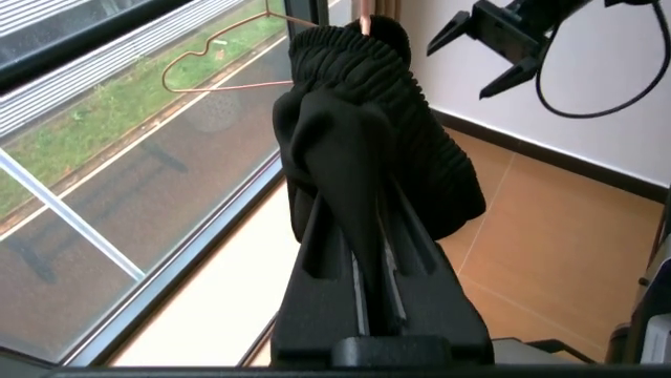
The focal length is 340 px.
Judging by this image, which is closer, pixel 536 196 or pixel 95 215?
pixel 95 215

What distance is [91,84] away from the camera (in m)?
0.93

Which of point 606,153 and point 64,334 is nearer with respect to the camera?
point 64,334

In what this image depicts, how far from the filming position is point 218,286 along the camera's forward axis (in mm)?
1428

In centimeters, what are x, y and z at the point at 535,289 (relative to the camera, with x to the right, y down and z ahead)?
(80.7, 39.2, 136.1)

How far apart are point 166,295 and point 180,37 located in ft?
3.27

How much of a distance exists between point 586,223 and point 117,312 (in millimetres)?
2031

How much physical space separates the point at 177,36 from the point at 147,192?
573 mm

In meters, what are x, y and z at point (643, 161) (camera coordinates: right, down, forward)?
(1.326, -0.130, 1.453)

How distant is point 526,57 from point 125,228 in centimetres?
135.4

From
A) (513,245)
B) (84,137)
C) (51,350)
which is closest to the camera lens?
(84,137)

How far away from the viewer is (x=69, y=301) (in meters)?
1.19

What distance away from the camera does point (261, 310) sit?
4.452 ft

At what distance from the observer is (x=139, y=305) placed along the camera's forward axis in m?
1.34

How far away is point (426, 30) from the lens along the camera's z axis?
156.7 cm

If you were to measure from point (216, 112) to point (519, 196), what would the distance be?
1.45 meters

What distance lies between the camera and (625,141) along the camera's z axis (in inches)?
56.60

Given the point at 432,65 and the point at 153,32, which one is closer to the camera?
the point at 153,32

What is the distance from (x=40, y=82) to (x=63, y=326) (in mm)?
881

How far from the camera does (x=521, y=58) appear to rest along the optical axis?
0.44m

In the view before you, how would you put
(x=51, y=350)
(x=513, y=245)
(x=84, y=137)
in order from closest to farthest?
(x=84, y=137), (x=51, y=350), (x=513, y=245)

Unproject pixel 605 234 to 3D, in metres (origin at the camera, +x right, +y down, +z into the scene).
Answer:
(1.197, 0.191, 1.494)

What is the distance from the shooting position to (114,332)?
1274mm
